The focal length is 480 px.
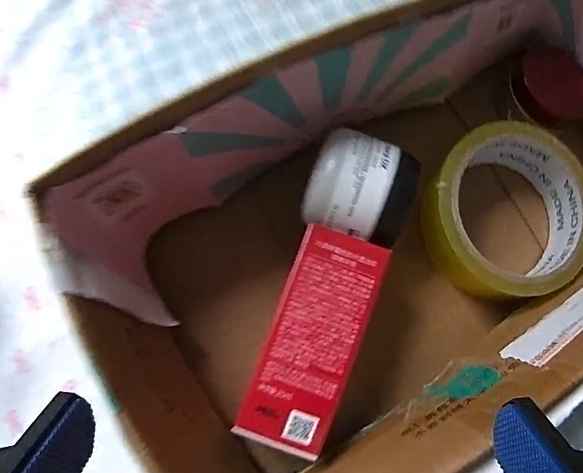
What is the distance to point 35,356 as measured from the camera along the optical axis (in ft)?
0.80

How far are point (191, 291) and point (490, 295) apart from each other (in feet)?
0.52

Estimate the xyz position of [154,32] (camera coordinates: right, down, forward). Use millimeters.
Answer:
(-91, -138, 290)

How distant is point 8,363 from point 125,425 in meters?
0.15

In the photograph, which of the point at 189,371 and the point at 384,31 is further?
the point at 189,371

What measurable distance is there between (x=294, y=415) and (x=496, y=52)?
0.23 m

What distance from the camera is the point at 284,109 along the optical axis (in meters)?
0.21

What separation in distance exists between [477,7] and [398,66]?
0.168 feet

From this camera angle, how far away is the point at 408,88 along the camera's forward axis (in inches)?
9.67

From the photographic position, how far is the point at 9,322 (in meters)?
0.25

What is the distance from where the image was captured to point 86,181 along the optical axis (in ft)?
0.60

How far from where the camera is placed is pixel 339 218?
219mm

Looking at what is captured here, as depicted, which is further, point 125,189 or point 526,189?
point 526,189

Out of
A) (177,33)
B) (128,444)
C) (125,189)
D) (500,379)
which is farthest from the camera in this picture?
(177,33)

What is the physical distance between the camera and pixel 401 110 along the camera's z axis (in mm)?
274

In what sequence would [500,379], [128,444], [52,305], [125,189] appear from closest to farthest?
1. [128,444]
2. [500,379]
3. [125,189]
4. [52,305]

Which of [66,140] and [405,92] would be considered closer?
[405,92]

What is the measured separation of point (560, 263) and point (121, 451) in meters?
0.26

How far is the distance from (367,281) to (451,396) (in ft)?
0.21

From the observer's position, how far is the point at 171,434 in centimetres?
17.0

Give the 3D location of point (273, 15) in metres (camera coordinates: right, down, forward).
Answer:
(-0.012, -0.149, 0.294)

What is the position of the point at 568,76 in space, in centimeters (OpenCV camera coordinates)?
(16.8, -10.0, 24.3)

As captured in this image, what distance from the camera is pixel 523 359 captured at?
18.4 cm
